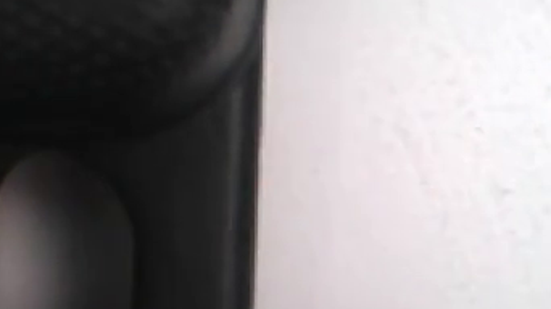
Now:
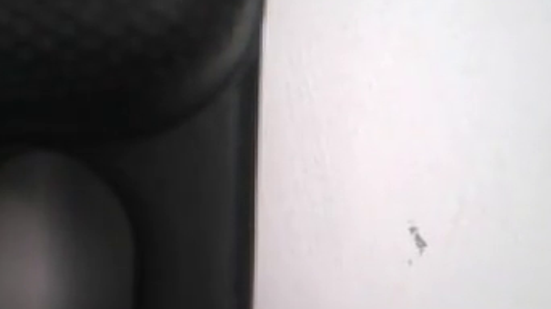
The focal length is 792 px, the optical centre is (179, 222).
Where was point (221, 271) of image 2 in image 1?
moved
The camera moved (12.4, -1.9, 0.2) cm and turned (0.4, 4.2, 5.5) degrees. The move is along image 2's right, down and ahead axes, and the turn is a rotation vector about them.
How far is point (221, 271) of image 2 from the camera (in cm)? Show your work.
Match in image 1: it moved, so can't triangulate
Depth by eye ≈ 8.5 cm
